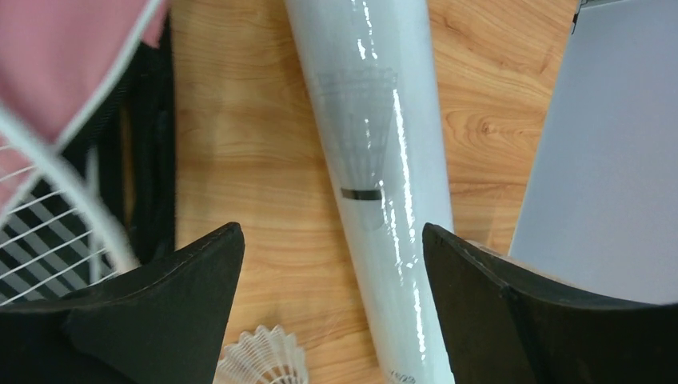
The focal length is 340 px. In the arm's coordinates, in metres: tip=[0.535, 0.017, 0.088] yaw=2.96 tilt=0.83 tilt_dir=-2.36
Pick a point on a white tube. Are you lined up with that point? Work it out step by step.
White tube: pixel (360, 38)
Going straight down, the gripper lands at: (270, 200)
Gap right in the image ≈ 0.024 m
Gap up in the image ≈ 0.082 m
Image right, in the arm's axes = (cos(yaw), sin(yaw)) = (cos(2.96), sin(2.96)) = (-0.984, 0.181)
Image up, in the arm's axes = (-sin(yaw), cos(yaw)) = (-0.181, -0.984)
Move = gap right × image right + gap up × image up = 0.024 × (-0.984, 0.181) + 0.082 × (-0.181, -0.984) = (-0.038, -0.076) m
Goal = tip + move = (0.535, 0.017) + (-0.038, -0.076) = (0.497, -0.059) m
Length of the move = √((-0.038)² + (-0.076)²) = 0.085 m
Lined up (within 0.02 m)? 0.085 ≥ 0.02, so no
